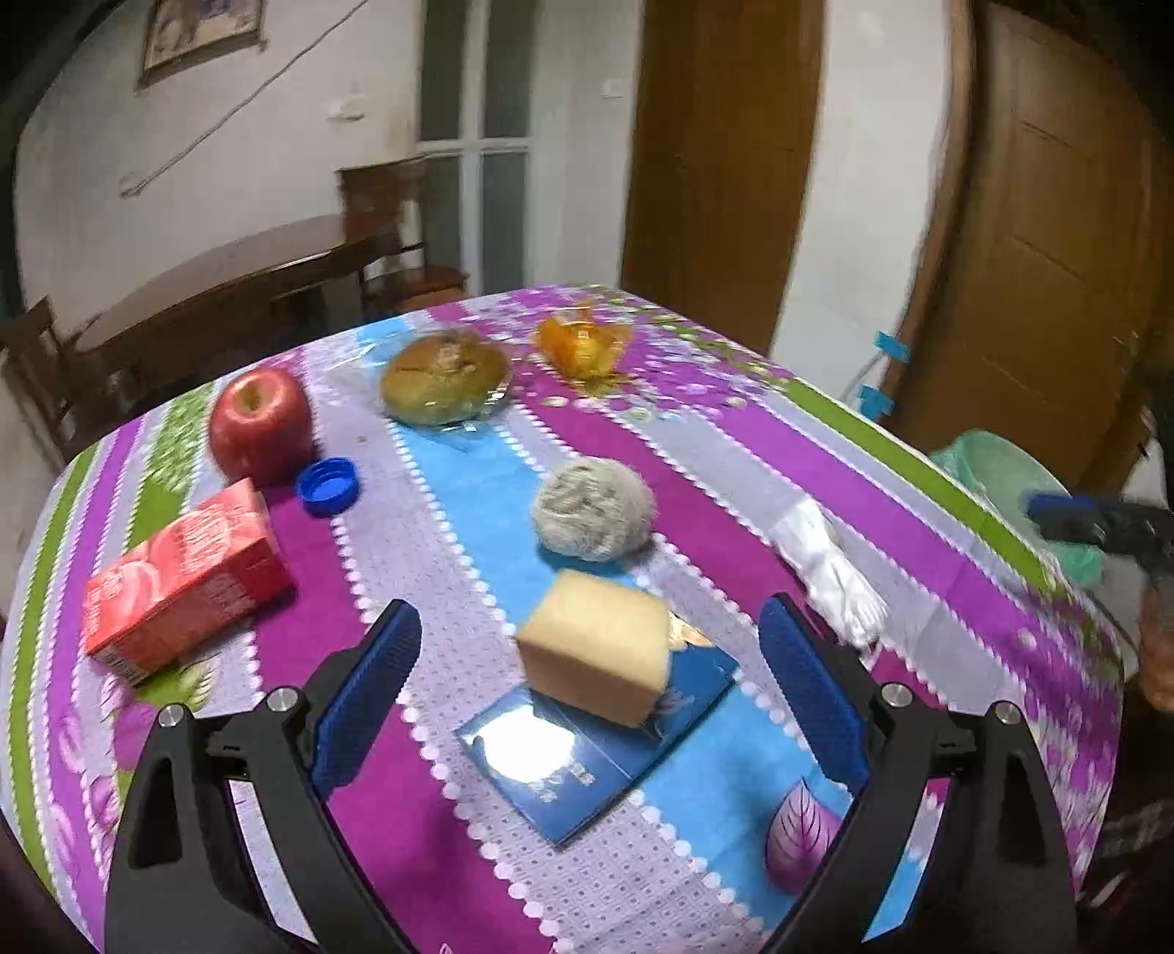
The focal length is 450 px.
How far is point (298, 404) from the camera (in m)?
0.240
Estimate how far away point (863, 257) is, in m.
1.114
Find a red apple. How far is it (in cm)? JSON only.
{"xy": [257, 425], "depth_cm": 21.5}
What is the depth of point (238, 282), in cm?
68.9
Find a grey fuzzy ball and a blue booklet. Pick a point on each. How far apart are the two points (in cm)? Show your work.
Grey fuzzy ball: pixel (592, 508), depth ≈ 20.1 cm
Blue booklet: pixel (587, 749), depth ≈ 13.8 cm
Gap in the image plane ≈ 8.2 cm
Depth gap = 20.1 - 13.8 = 6.3 cm
Straight-line distance = sqrt(gap in the image plane^2 + depth gap^2) = sqrt(8.2^2 + 6.3^2) = 10.3 cm
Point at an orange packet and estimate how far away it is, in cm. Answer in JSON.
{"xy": [582, 344], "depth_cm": 34.5}
